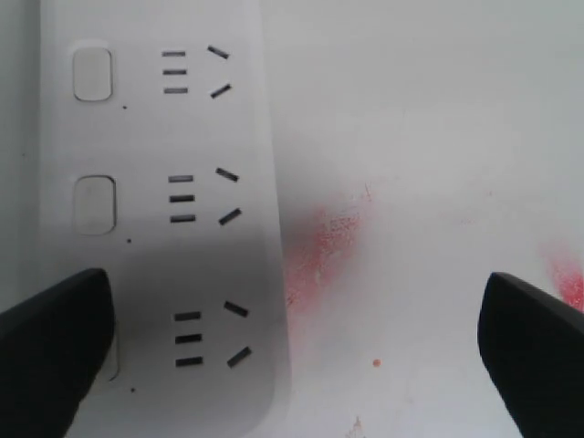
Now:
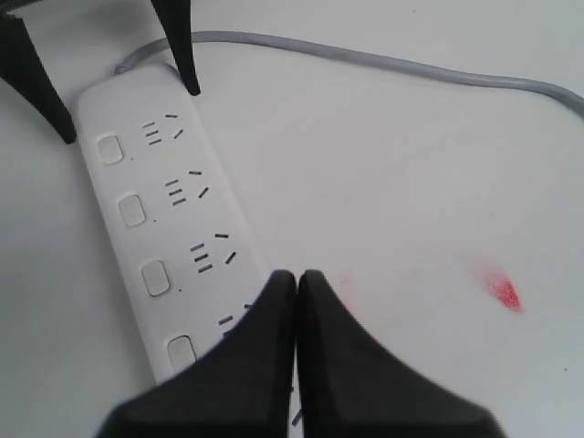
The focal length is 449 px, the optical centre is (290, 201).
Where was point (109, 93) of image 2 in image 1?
out of view
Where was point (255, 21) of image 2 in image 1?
out of view
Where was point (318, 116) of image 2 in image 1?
out of view
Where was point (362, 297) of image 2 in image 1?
[382, 225]
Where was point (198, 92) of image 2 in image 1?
out of view
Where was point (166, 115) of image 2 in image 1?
out of view
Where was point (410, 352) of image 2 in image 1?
[419, 320]
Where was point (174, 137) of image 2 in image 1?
out of view
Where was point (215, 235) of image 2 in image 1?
[209, 48]
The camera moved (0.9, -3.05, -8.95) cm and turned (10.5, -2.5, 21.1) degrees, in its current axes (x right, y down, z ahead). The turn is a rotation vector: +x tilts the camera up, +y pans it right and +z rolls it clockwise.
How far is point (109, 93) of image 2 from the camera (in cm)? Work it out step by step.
In image 1: out of view, so can't triangulate
Estimated depth ≈ 28.5 cm
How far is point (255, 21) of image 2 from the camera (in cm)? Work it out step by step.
In image 1: out of view, so can't triangulate
Estimated depth ≈ 34.7 cm
